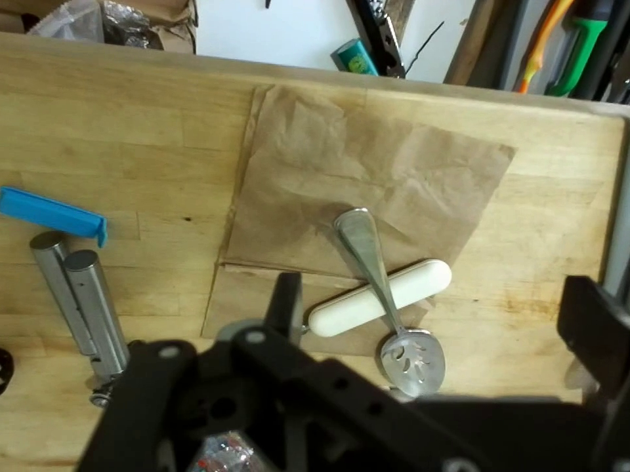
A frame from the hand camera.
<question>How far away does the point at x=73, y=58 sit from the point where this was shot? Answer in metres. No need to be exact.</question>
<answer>0.25 metres</answer>
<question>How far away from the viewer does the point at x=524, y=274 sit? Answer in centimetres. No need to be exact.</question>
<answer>37 centimetres</answer>
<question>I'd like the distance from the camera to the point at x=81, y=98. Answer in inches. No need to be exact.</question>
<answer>10 inches</answer>
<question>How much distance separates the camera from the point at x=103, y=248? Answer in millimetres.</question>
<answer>321 millimetres</answer>
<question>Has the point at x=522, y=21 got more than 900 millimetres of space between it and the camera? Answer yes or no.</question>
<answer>No</answer>
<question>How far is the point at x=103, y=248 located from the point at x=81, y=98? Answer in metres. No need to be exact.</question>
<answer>0.10 metres</answer>
